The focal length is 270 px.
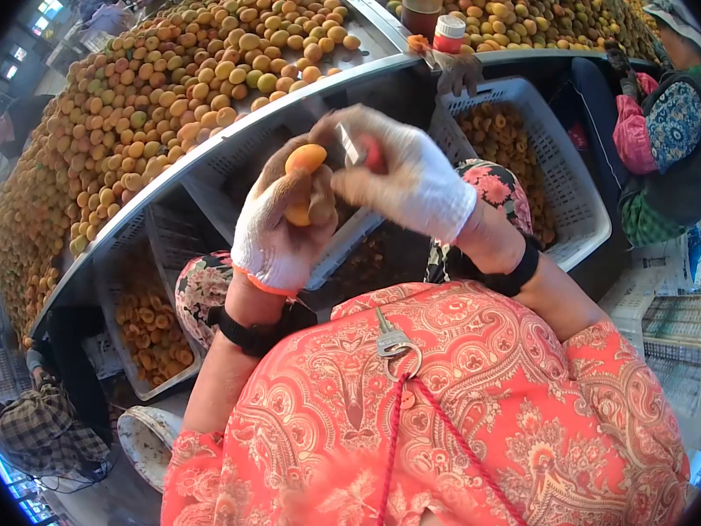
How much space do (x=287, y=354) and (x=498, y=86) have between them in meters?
0.82

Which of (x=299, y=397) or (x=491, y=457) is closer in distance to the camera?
(x=491, y=457)

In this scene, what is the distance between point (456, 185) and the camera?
7.57 inches

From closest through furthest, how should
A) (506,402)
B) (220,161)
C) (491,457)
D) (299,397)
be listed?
(491,457), (506,402), (299,397), (220,161)

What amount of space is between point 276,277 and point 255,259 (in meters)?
0.03

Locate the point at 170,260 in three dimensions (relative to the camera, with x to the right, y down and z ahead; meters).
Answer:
(-0.513, -0.004, 0.653)

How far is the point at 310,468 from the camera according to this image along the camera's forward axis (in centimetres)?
13.6

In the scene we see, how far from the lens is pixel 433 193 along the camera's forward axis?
0.19 meters

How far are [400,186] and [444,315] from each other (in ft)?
0.34

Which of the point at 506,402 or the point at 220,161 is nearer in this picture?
the point at 506,402

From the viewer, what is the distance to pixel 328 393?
17.3 centimetres

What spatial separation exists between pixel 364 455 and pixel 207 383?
18.3cm

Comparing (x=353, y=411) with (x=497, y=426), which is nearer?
(x=497, y=426)

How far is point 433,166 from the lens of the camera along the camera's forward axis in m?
0.19

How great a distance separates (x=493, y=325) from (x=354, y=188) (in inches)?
5.82

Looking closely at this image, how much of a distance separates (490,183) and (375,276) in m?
0.49

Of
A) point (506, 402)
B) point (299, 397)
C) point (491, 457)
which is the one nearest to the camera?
point (491, 457)

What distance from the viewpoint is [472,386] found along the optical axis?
0.493 feet

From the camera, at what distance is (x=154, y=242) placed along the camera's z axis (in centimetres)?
60.6

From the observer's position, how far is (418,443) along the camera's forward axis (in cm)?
13.3

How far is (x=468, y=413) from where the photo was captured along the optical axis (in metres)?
0.14

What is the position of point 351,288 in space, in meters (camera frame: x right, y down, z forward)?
(0.002, 0.071, 0.773)

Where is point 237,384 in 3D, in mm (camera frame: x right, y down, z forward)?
(-111, 119, 231)
